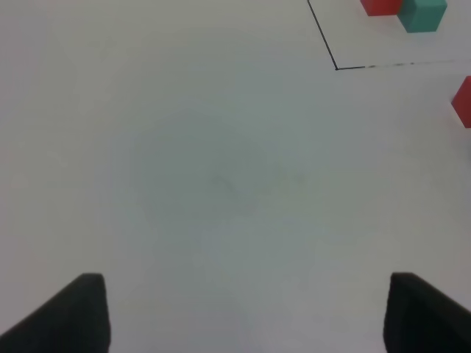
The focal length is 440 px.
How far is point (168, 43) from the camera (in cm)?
54.1
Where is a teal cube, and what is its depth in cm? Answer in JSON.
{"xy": [419, 15], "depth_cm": 54.5}
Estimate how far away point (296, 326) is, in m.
0.337
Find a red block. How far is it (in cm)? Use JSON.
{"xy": [460, 101], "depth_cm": 47.4}
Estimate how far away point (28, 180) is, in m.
0.411
